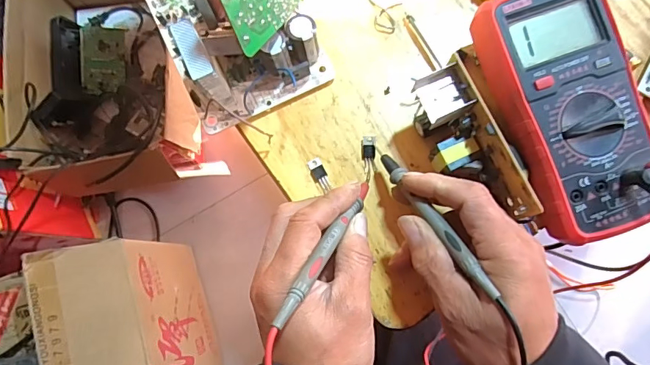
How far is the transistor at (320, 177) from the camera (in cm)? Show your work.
Edges: (311, 159), (328, 192)
Physical size ≈ 2.8 cm
Size in pixels = √((328 − 311)² + (192 − 159)²) = 37 px
Focal length ≈ 450 px
Depth = focal length × physical size ÷ size in pixels = 450 × 2.8 ÷ 37 = 34.1 cm
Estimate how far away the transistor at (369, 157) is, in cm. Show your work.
Edges: (367, 136), (367, 184)
Physical size ≈ 3.7 cm
Size in pixels = 184 − 136 = 48 px
Depth = focal length × physical size ÷ size in pixels = 450 × 3.7 ÷ 48 = 34.7 cm
